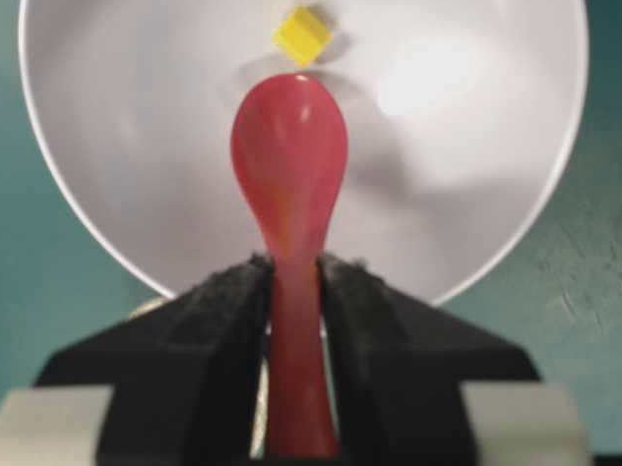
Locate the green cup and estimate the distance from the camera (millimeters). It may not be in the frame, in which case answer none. none
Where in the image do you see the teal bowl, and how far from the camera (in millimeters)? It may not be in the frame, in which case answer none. none
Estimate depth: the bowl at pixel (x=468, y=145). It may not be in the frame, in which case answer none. I'd estimate 215 mm.
